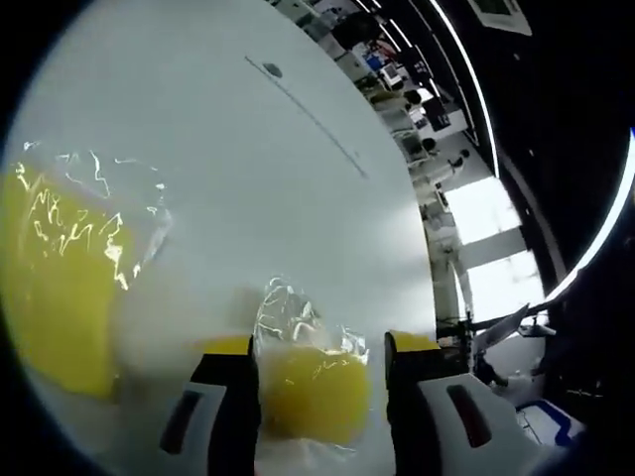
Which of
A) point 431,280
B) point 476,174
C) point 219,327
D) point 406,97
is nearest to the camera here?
point 219,327

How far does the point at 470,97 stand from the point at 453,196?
2.79 m

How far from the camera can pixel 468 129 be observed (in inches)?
185.98

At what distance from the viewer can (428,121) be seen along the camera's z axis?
2869mm

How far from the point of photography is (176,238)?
10.2 cm

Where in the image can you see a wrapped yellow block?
(310, 392)

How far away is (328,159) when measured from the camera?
0.924 feet

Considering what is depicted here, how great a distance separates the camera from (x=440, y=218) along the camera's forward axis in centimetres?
401.9

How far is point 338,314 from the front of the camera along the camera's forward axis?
19.9cm

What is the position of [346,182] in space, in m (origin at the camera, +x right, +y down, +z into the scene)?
(0.036, -0.081, 0.302)

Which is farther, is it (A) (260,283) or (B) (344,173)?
(B) (344,173)

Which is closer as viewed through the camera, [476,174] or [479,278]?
[479,278]

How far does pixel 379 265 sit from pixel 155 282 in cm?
28.5

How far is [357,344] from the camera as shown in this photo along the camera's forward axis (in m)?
0.21

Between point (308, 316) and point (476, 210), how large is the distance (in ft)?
18.07

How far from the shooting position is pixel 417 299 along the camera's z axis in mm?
427

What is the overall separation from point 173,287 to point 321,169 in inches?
8.47

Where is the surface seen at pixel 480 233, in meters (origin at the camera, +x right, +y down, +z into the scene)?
(3.675, -0.100, 3.853)
